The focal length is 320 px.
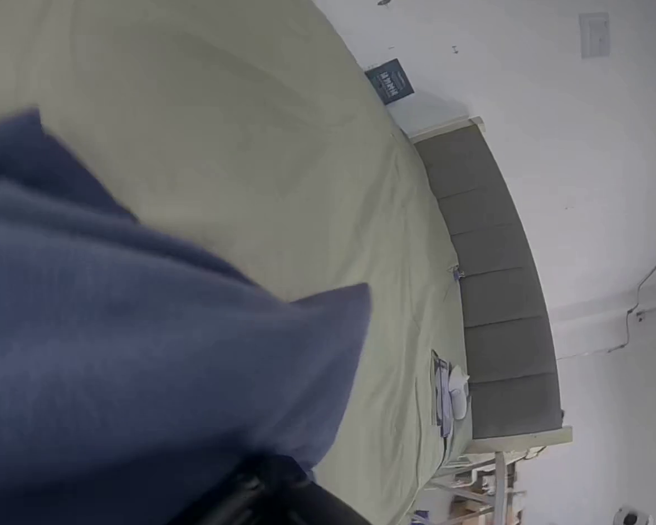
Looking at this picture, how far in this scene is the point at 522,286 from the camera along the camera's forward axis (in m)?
0.88

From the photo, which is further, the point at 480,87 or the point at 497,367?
the point at 480,87

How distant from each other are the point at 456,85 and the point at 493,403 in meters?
1.14

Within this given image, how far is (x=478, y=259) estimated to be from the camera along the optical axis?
0.97 metres

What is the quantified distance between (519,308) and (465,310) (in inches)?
6.76

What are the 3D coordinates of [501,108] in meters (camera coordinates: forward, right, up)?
(1.182, 0.766, 0.689)

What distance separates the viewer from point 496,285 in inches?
36.07

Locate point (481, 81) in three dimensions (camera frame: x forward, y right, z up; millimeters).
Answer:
(1072, 631, 737)

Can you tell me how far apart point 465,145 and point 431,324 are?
0.88 metres

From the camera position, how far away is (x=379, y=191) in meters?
0.47

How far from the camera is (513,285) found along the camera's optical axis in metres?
0.89

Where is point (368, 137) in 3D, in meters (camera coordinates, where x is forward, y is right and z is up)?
(0.534, 0.076, 0.220)

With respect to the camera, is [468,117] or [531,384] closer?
[531,384]

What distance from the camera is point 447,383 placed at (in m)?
0.64

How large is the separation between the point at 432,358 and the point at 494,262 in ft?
1.80

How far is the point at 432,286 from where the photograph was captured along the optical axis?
65.8 centimetres

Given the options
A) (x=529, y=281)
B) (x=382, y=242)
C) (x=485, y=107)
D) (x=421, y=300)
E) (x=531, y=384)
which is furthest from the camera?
(x=485, y=107)

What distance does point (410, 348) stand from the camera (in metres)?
0.42

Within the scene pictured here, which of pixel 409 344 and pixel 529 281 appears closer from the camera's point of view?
pixel 409 344

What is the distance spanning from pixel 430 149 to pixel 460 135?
0.14 m

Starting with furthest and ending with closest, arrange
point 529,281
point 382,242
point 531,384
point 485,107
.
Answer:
point 485,107, point 529,281, point 531,384, point 382,242

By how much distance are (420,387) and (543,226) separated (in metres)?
1.68

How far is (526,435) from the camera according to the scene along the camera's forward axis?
0.70 meters
